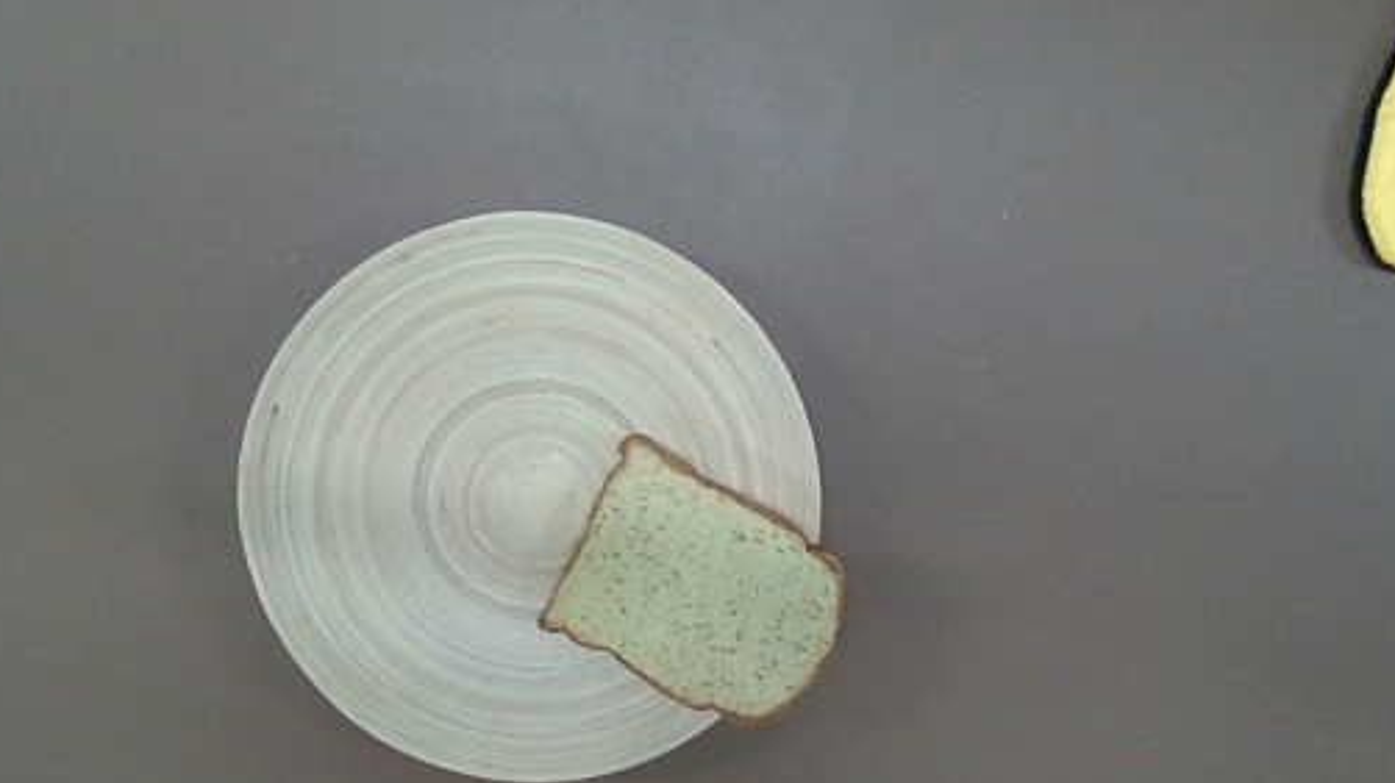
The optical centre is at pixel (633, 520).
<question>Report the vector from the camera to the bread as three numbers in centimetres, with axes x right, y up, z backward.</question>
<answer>(3.2, -3.3, -55.3)</answer>
